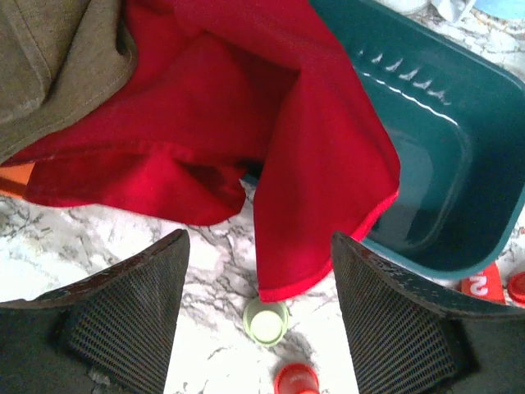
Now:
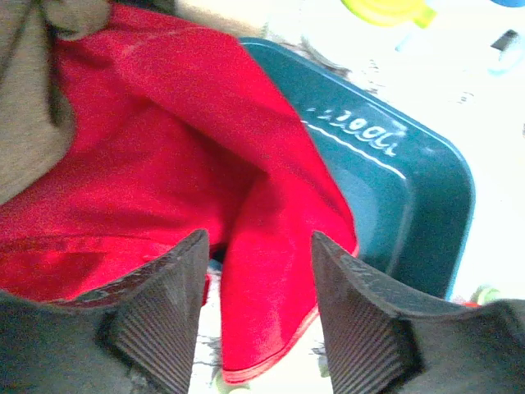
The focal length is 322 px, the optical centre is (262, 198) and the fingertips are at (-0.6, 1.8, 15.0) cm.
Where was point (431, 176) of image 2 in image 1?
[492, 123]
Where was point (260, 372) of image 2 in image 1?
[294, 291]
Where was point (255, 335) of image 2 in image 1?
[289, 252]
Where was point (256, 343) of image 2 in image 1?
[290, 262]
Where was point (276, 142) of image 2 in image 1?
[315, 55]
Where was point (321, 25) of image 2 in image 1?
out of view
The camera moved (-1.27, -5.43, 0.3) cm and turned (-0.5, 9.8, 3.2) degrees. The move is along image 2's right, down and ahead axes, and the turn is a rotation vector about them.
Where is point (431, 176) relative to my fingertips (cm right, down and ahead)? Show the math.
Match in image 1: (492, 123)
Lens distortion: small
Without the rotation = (492, 123) rotated by (0.5, -9.8, -3.2) degrees = (414, 117)
Shift in y = 117 - 176 = -59 px
Pixels from centre = 117 - 198 = -81 px
Depth = (focal length · move down - pixels from centre · move ahead) / shift = (322 · (-5.43) - (-81) · 0.3) / (-59) = (-1748.46 - (-24.3)) / (-59) = -1724.16 / (-59) = 29.2 cm
Right of the camera ≈ 15.5 cm
Down from the camera ≈ -2.0 cm
From the fingertips = (right, down, depth) - fingertips = (15.5, -2.0, 29.2) - (-0.6, 1.8, 15.0) = (16.1, -3.8, 14.2) cm
Between the fingers? no
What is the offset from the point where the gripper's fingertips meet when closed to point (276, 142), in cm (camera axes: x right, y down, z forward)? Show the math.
Match in image 1: (315, 55)
Lens distortion: small
Without the rotation = (315, 55) rotated by (0.5, -9.8, -3.2) degrees = (252, 52)
Shift in y = 52 - 142 = -90 px
Pixels from centre = 52 - 198 = -146 px
Depth = (focal length · move down - pixels from centre · move ahead) / shift = (322 · (-5.43) - (-146) · 0.3) / (-90) = (-1748.46 - (-43.8)) / (-90) = -1704.66 / (-90) = 18.9 cm
Right of the camera = (x - centre x) · depth / focal length = (276 - 262) · 18.9 / 322 = 0.8 cm
Down from the camera = (y - centre y) · depth / focal length = (142 - 198) · 18.9 / 322 = -3.3 cm
From the fingertips = (right, down, depth) - fingertips = (0.8, -3.3, 18.9) - (-0.6, 1.8, 15.0) = (1.4, -5.1, 3.9) cm
Between the fingers? no
